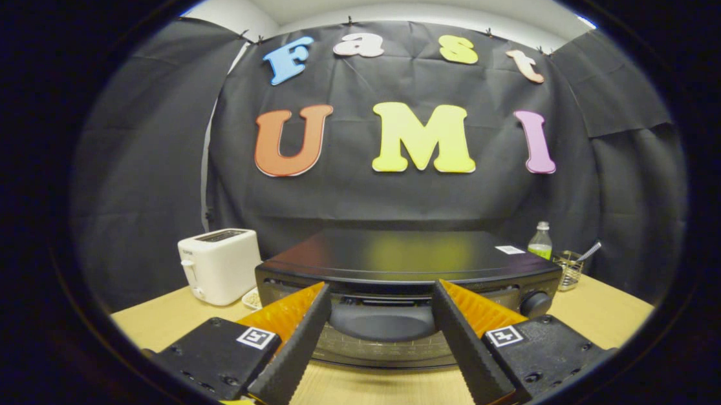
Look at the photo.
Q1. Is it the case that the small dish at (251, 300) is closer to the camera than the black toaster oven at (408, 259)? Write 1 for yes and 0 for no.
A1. 0

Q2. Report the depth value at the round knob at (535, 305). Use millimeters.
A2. Approx. 120 millimeters

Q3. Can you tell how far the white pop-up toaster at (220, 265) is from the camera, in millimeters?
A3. Approx. 340 millimeters

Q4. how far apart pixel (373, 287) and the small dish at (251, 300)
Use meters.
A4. Approx. 0.369 meters

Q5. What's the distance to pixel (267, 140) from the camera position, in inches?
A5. Approx. 27.6 inches

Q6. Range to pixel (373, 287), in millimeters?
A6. Approx. 156 millimeters

